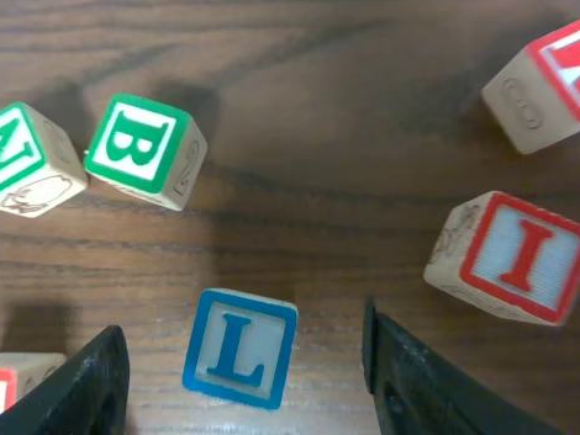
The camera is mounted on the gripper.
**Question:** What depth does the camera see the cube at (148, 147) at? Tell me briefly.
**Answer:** 134 mm, roughly.

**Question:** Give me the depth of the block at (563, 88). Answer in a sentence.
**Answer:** That's 120 mm.

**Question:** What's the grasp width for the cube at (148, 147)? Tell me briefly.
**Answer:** Something like 39 mm.

